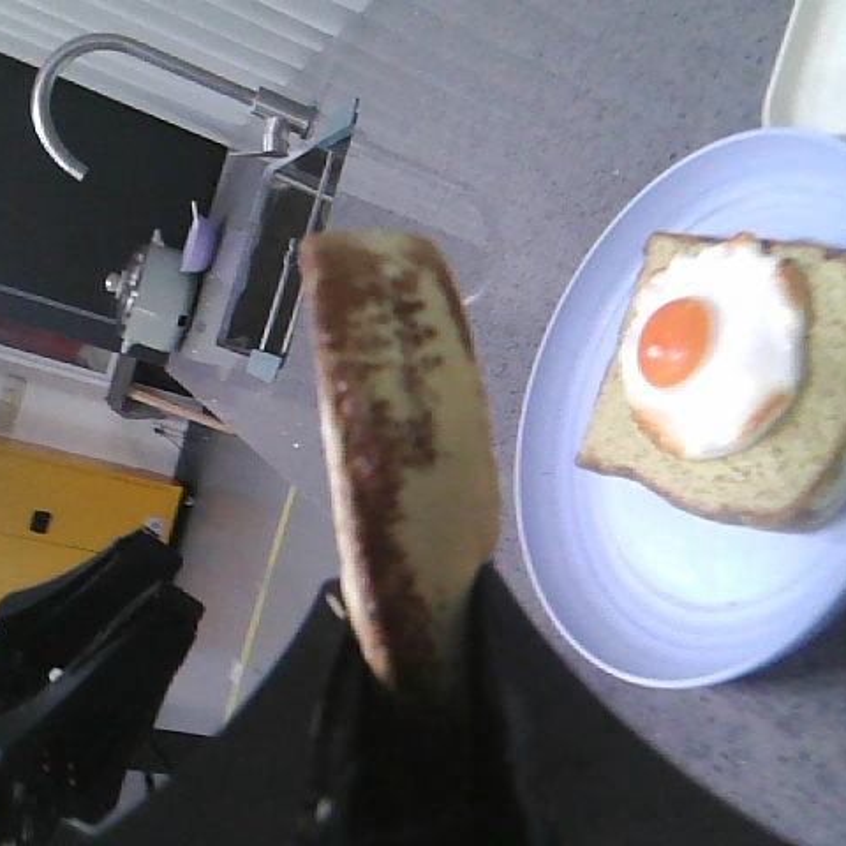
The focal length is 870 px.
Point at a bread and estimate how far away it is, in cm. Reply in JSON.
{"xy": [406, 413], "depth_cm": 9.5}
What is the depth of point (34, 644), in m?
0.37
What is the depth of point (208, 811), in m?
0.07
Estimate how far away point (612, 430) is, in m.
0.38
